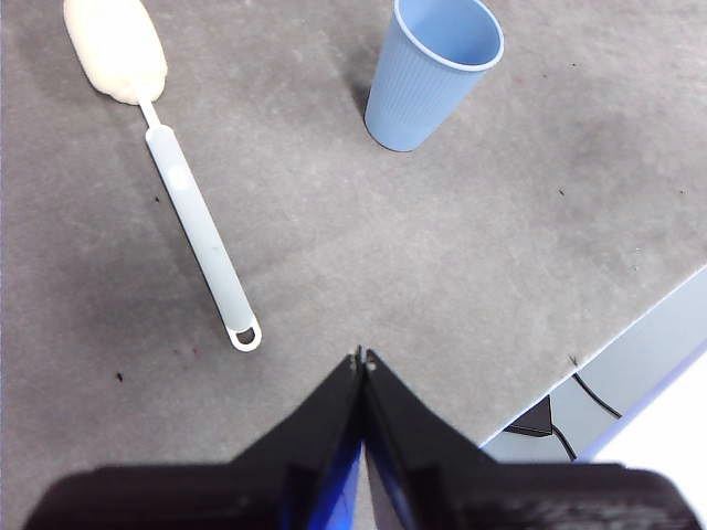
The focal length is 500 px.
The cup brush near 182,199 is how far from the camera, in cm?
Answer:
33.3 cm
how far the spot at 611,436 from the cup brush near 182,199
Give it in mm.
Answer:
351 mm
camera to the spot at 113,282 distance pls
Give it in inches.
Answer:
12.3 in
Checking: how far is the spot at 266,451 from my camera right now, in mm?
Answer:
83 mm
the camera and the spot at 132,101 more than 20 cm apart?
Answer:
yes
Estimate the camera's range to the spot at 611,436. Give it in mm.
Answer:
375 mm
